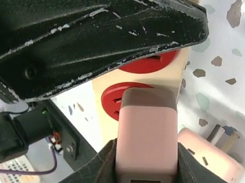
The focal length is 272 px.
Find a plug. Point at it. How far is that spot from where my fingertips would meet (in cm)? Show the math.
Where the fingertips would meet: pixel (146, 146), depth: about 14.9 cm
Plug: pixel (144, 127), depth: about 11.9 cm
Ahead = object depth - fingertip depth = 11.9 - 14.9 = -3.0 cm
Right of the fingertips: about -0.1 cm
Down from the fingertips: about -1.2 cm
Total distance = sqrt(ahead^2 + right^2 + down^2) = sqrt((-3.0)^2 + (-0.1)^2 + (-1.2)^2) = 3.2 cm
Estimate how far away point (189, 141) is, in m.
0.226
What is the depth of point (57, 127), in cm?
53.4
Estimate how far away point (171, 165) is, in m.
0.112
